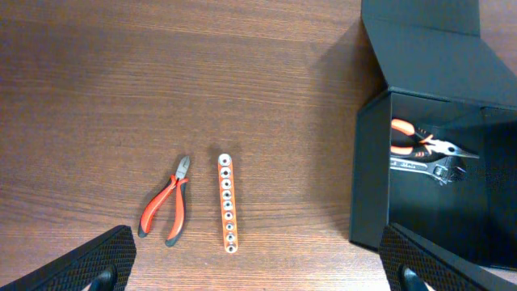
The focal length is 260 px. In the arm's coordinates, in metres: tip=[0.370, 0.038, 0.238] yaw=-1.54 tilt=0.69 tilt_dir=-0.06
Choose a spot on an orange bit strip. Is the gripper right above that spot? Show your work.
Orange bit strip: at (227, 202)
Going straight down, the gripper lands at: (244, 217)
Error right in the image ≈ -0.021 m
Error up in the image ≈ 0.018 m
Image right, in the arm's axes = (cos(yaw), sin(yaw)) = (cos(-1.54), sin(-1.54)) = (0.031, -1.000)
Image up, in the arm's axes = (-sin(yaw), cos(yaw)) = (1.000, 0.031)
Move = error right × image right + error up × image up = -0.021 × (0.031, -1.000) + 0.018 × (1.000, 0.031) = (0.017, 0.022) m
Goal = tip + move = (0.370, 0.038) + (0.017, 0.022) = (0.387, 0.060) m
Length of the move = √(0.017² + 0.022²) = 0.028 m
Lined up (within 0.02 m)? 0.028 ≥ 0.02, so no
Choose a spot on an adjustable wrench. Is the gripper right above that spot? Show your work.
Adjustable wrench: at (428, 168)
Going straight down, the gripper lands at: (244, 217)
Error right in the image ≈ 0.254 m
Error up in the image ≈ 0.066 m
Image right, in the arm's axes = (cos(yaw), sin(yaw)) = (cos(-1.54), sin(-1.54)) = (0.031, -1.000)
Image up, in the arm's axes = (-sin(yaw), cos(yaw)) = (1.000, 0.031)
Move = error right × image right + error up × image up = 0.254 × (0.031, -1.000) + 0.066 × (1.000, 0.031) = (0.074, -0.252) m
Goal = tip + move = (0.370, 0.038) + (0.074, -0.252) = (0.444, -0.214) m
Length of the move = √(0.074² + (-0.252)²) = 0.263 m
Lined up (within 0.02 m)? 0.263 ≥ 0.02, so no
